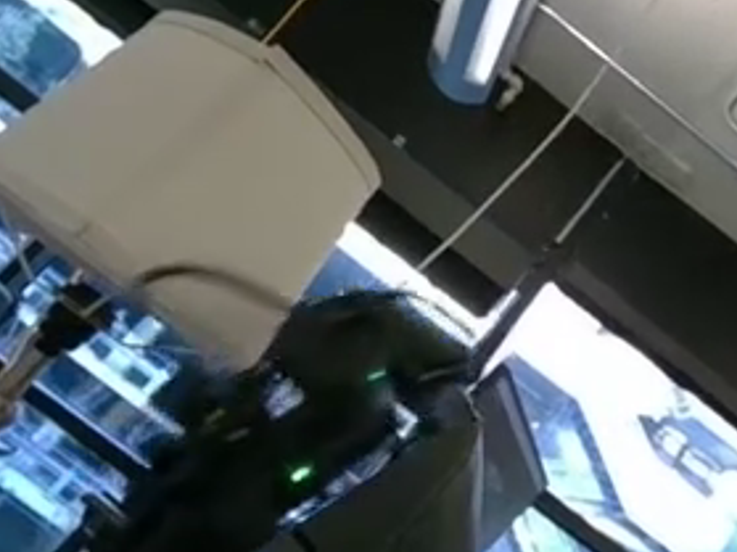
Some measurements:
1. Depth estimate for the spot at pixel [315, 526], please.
Around 7.8cm.
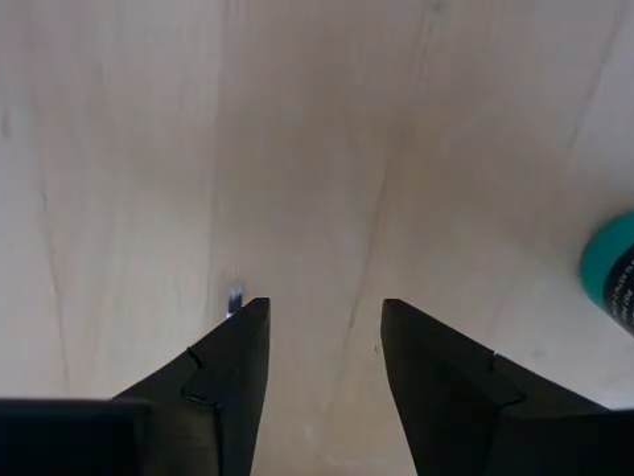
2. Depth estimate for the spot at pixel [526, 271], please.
Around 13.4cm.
